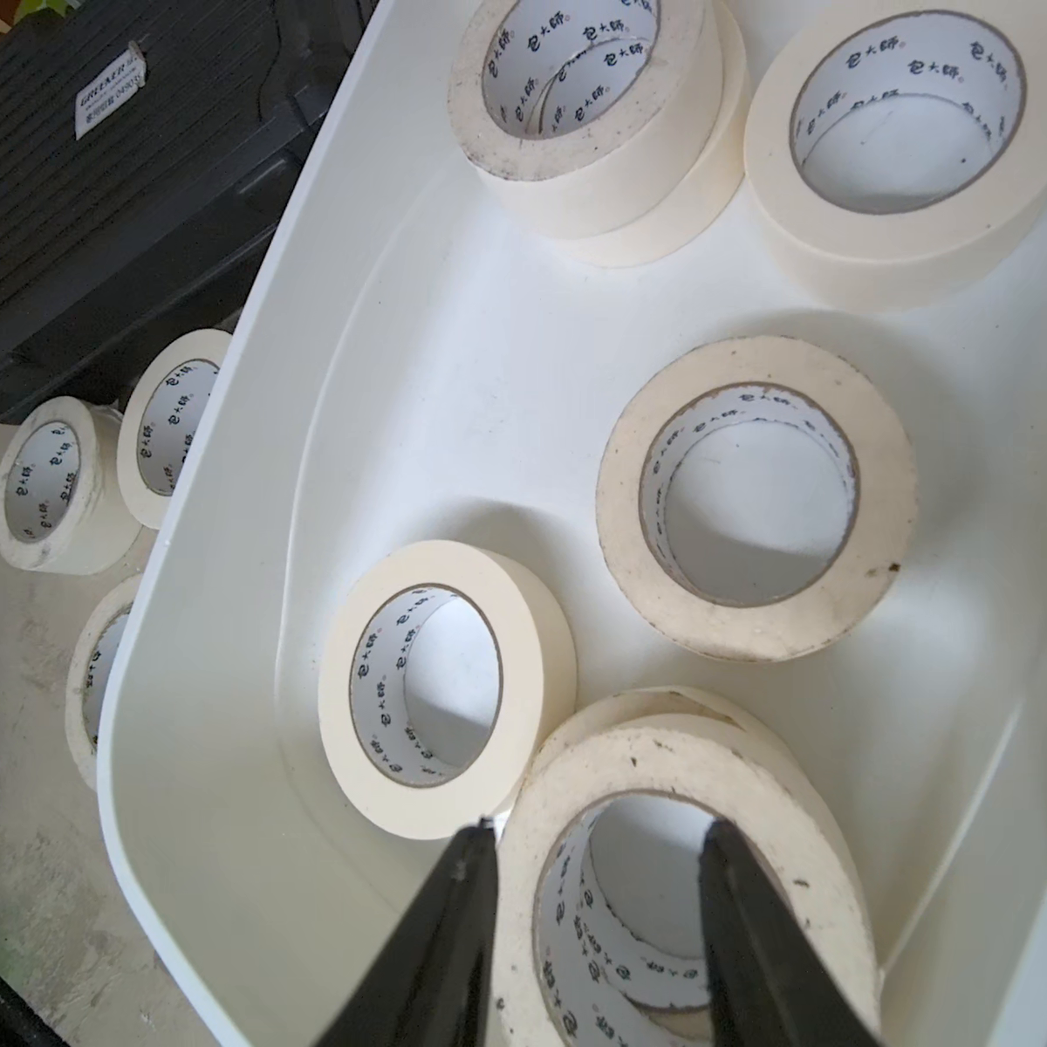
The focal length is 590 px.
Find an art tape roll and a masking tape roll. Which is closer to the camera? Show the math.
Art tape roll: at (887, 249), depth ≈ 21.7 cm
Masking tape roll: at (172, 390), depth ≈ 37.3 cm
Depths: 21.7 < 37.3
Answer: art tape roll
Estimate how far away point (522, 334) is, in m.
0.31
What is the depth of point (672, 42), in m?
0.22
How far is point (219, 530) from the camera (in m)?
0.27
